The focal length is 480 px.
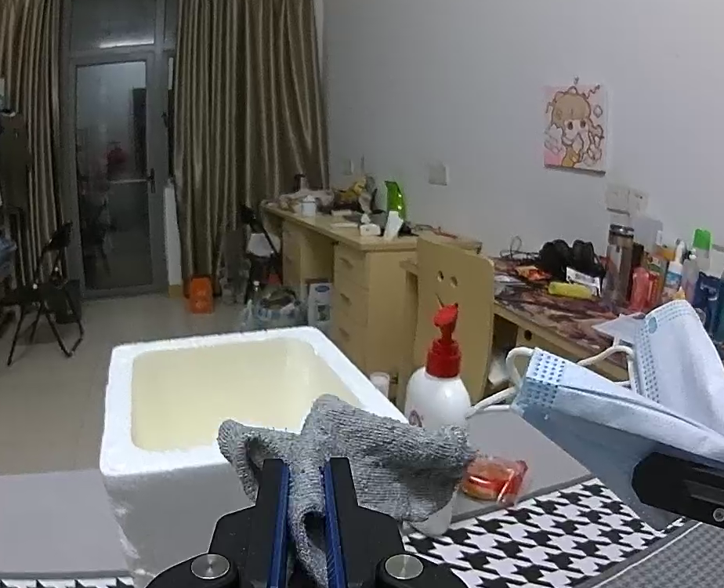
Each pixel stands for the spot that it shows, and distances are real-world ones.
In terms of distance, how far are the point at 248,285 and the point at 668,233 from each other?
256.2 centimetres

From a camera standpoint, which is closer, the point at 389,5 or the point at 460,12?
the point at 460,12

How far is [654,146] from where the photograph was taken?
3.998 feet

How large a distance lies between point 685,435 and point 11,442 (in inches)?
84.49

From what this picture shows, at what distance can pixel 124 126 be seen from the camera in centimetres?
328.5

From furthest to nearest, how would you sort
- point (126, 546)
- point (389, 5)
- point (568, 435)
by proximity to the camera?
point (389, 5) → point (126, 546) → point (568, 435)

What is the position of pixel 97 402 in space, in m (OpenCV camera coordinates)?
(-1.212, 0.483, 1.942)

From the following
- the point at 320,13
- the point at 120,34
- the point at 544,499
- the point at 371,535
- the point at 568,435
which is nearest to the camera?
the point at 371,535

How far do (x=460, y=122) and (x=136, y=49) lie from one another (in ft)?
8.748

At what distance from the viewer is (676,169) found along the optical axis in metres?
1.157

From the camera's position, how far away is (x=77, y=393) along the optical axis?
1993 mm

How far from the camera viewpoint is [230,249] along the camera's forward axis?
328.7cm

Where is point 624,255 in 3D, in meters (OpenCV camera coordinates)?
(0.736, -0.124, 1.205)

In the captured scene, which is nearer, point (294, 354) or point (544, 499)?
point (294, 354)

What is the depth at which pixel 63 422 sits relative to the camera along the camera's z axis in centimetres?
173.6

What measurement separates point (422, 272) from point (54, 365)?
2.106m

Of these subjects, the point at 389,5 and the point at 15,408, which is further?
the point at 389,5

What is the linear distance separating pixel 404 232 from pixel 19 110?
2.940m

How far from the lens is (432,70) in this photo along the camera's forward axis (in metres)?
2.290

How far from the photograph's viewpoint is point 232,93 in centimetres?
339.2

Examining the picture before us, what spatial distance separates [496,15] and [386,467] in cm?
213.3

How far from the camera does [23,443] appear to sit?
5.071ft

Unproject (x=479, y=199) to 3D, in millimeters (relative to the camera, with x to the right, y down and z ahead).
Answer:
(522, -421, 2073)
